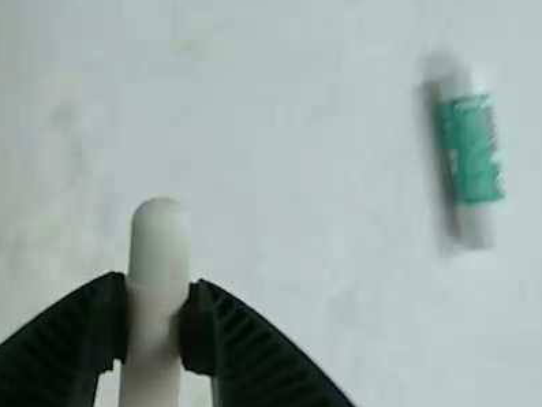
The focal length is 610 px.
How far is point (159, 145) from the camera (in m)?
0.27
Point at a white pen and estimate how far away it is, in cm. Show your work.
Location: (156, 231)
Opposite edges: (123, 368), (179, 372)
Span in pixels = √((179 - 123)² + (372 - 368)²) = 56 px
Real span ≈ 1.3 cm
Depth = focal length · real span / span in pixels = 610 · 1.3 / 56 = 14.2 cm
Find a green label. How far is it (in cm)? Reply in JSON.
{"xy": [466, 149], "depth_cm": 27.6}
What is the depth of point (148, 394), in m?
0.14
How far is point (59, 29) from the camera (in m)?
0.26
